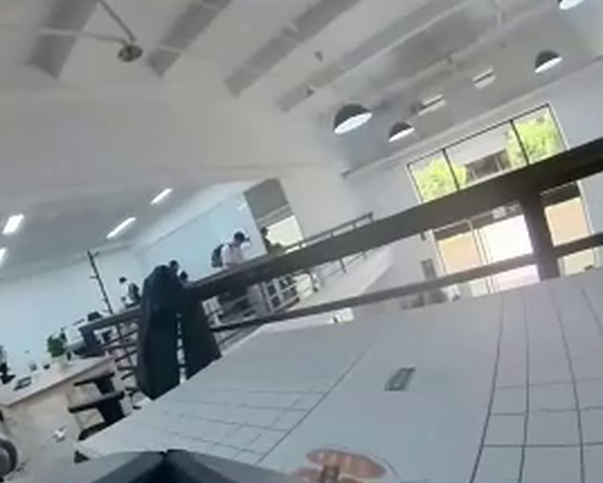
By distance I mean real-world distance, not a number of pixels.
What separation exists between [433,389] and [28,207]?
3.238 meters

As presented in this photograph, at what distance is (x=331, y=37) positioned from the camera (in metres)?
4.486

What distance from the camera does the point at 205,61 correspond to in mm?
4050

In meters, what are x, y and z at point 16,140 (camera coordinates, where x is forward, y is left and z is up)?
(2.364, 2.485, 1.057)

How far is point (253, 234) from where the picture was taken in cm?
487.4

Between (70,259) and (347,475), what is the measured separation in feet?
15.681

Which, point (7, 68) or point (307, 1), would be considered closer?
point (7, 68)

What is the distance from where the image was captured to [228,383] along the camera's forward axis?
34.38 inches

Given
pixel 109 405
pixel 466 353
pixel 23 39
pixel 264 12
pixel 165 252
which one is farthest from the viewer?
pixel 165 252

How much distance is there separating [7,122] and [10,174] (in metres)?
0.533

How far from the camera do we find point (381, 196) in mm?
6121

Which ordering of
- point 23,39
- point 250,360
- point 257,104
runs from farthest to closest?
point 257,104
point 23,39
point 250,360

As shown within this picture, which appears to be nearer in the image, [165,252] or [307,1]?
[307,1]

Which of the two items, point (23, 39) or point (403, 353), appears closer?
point (403, 353)

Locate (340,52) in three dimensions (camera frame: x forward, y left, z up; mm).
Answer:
(4959, -694, 2709)

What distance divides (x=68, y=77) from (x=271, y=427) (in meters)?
3.786

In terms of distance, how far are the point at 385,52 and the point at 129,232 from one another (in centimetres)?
457.2

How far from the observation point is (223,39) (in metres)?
3.783

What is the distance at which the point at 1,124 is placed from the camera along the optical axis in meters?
2.249

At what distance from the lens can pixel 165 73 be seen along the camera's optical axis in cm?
371.2

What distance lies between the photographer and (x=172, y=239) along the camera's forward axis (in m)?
4.566

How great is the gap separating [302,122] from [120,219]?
3.440 meters

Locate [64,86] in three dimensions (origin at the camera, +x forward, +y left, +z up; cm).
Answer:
(279.7, 225.3, 170.9)
